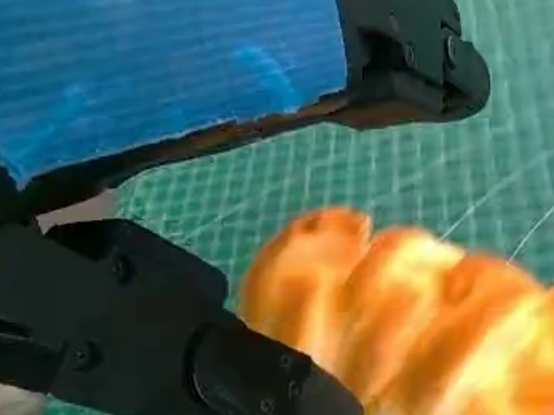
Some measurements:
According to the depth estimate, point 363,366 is 15.0 centimeters from the camera.
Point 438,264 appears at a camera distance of 16.0 centimeters.
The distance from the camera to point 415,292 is 15.3 centimeters.
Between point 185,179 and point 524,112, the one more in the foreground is point 524,112.
